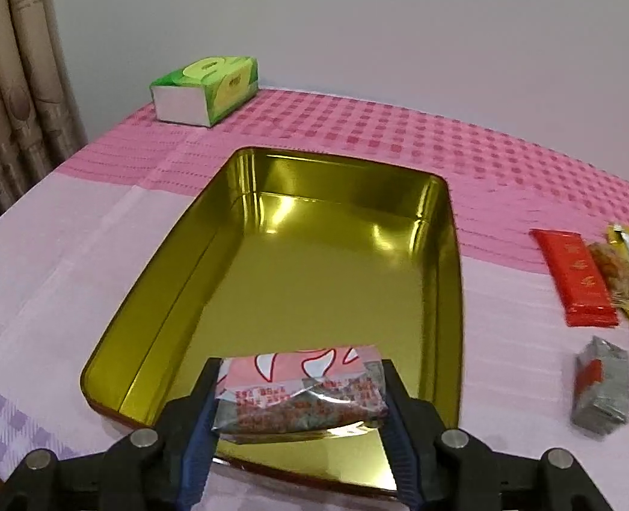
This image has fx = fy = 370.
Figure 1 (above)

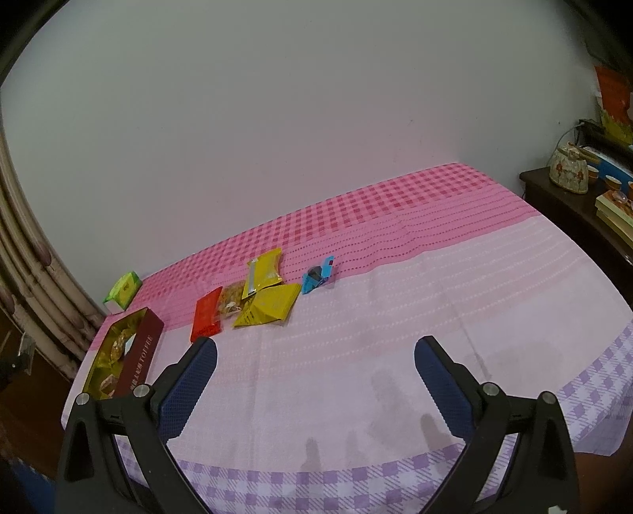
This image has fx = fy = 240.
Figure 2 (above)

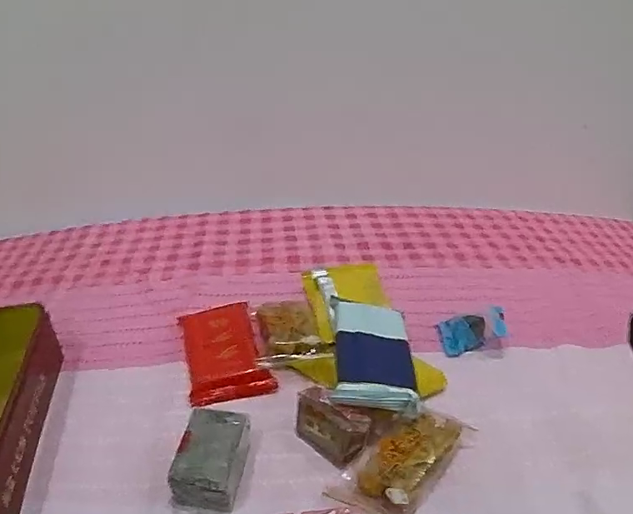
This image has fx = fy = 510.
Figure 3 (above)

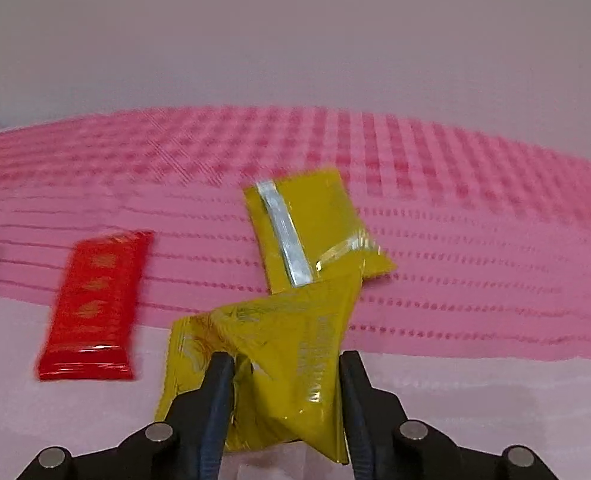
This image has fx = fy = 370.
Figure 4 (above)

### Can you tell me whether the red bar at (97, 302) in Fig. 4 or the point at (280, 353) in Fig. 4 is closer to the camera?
That's the point at (280, 353) in Fig. 4.

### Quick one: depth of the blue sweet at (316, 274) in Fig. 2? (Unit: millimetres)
Depth: 340 mm.

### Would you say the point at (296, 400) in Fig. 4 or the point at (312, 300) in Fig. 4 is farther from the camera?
The more distant is the point at (312, 300) in Fig. 4.

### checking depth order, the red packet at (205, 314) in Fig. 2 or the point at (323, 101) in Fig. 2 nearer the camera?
It's the red packet at (205, 314) in Fig. 2.

